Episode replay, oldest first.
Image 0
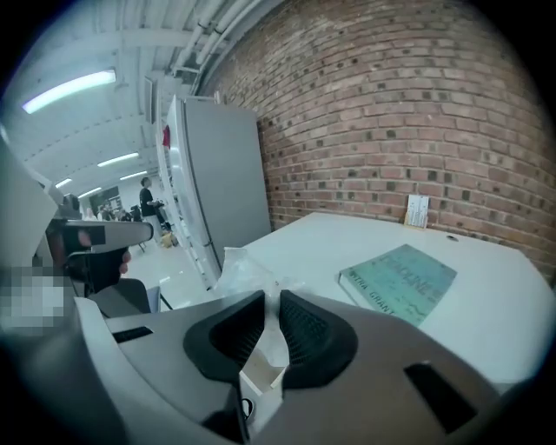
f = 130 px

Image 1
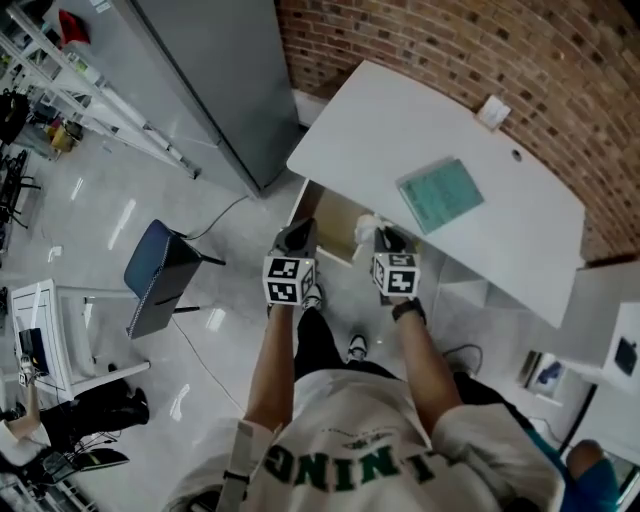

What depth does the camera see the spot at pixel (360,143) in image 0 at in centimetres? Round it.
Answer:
51
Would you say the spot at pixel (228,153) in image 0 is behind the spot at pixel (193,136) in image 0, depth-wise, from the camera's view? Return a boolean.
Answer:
true
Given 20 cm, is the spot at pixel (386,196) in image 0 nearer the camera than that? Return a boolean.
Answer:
false
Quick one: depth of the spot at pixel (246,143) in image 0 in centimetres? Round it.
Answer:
79
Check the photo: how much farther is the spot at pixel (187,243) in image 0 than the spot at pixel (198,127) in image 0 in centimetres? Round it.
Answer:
56
